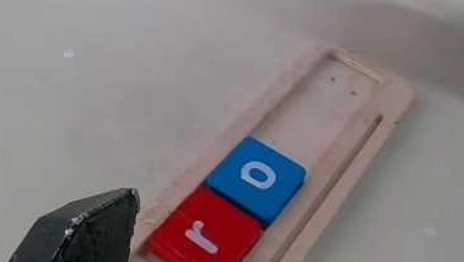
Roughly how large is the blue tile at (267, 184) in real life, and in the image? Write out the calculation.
True size ≈ 3.1 cm
Endpoints: (227, 157), (289, 200)
Size in the image = √((289 − 227)² + (200 − 157)²) = 75 px
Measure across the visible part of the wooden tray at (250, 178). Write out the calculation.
True size ≈ 5.9 cm
Endpoints: (209, 149), (323, 230)
Size in the image = √((323 − 209)² + (230 − 149)²) = 140 px
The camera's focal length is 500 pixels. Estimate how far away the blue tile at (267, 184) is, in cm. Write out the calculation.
Distance = focal length × true size ÷ size in the image = 500 × 3.1 ÷ 75 = 20.7 cm
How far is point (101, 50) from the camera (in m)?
0.238
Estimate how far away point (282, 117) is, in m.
0.231
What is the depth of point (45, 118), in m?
0.208
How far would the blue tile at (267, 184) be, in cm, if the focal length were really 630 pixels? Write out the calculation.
Distance = focal length × true size ÷ size in the image = 630 × 3.1 ÷ 75 = 26.0 cm
